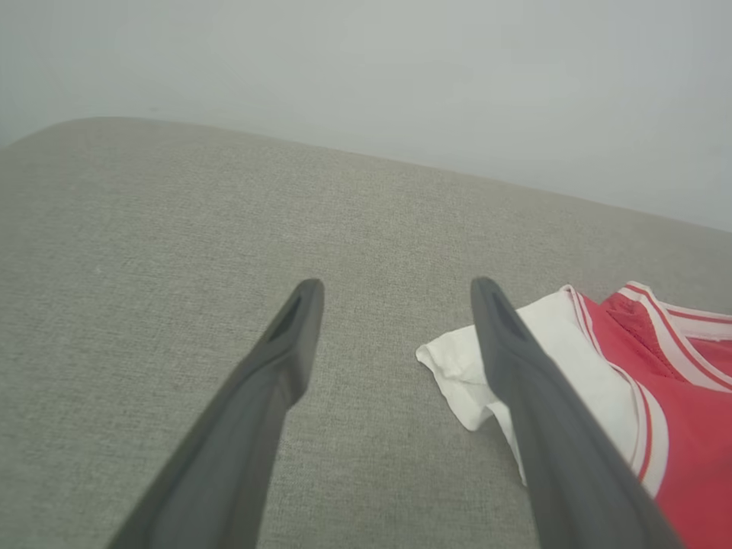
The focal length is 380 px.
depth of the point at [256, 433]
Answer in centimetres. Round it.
~7 centimetres

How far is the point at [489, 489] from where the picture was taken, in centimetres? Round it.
~19 centimetres

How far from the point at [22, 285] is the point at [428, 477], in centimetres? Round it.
~27 centimetres

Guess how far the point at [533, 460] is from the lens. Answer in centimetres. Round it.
~6 centimetres

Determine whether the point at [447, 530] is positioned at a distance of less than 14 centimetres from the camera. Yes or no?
No

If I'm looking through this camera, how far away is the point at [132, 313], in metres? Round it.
~0.24 metres

